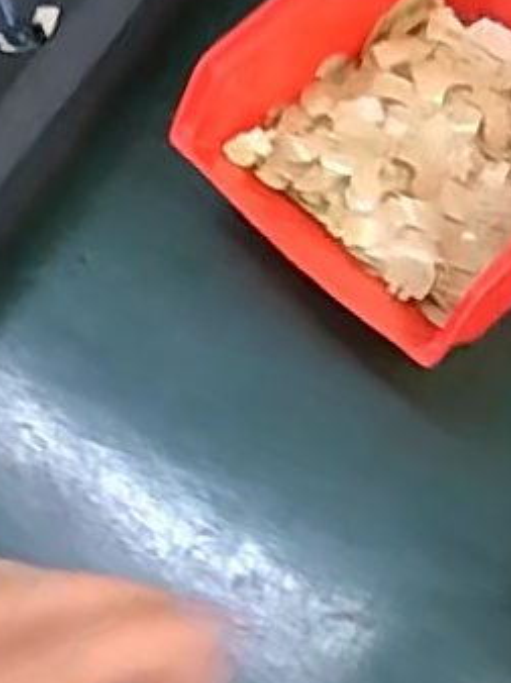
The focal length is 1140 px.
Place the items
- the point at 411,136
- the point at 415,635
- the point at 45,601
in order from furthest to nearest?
the point at 411,136 → the point at 415,635 → the point at 45,601

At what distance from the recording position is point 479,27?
41.9 centimetres

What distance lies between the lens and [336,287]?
376 millimetres

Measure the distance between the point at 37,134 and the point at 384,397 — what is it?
0.490 feet

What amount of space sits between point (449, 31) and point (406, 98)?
3.3 centimetres

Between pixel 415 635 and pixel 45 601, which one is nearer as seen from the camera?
pixel 45 601

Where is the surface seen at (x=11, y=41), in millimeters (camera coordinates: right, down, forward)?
(-91, -112, 431)

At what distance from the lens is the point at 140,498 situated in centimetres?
37.5

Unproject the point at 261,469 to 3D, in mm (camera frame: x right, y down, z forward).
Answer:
(2, 43, 382)

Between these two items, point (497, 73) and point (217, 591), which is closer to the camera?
point (217, 591)

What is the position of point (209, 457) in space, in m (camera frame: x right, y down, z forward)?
(-0.016, 0.039, 0.384)

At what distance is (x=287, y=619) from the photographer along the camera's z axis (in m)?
0.358

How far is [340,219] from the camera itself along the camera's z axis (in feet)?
1.290

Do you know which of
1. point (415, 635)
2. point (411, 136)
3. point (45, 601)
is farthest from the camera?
point (411, 136)

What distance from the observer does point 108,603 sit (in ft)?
0.803

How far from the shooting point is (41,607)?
24.2cm

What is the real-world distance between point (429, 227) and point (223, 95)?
0.083m

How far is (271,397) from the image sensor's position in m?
0.393

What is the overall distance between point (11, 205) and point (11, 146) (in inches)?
0.78

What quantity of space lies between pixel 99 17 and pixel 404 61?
110 millimetres

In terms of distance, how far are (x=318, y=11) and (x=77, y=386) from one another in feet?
0.502

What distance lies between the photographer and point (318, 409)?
1.282ft
